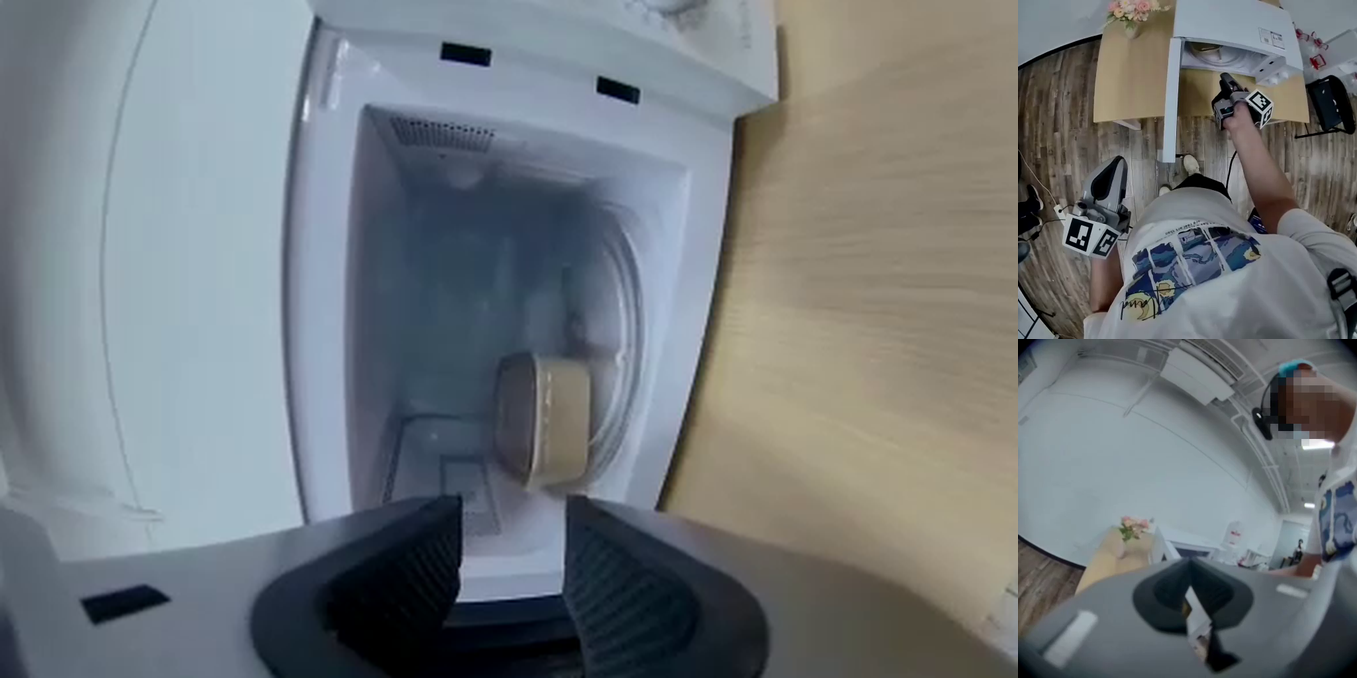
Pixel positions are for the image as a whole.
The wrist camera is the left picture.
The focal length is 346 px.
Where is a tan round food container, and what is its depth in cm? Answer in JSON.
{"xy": [547, 422], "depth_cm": 25.6}
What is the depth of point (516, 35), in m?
0.13
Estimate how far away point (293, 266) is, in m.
0.14
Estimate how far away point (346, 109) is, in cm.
13.4
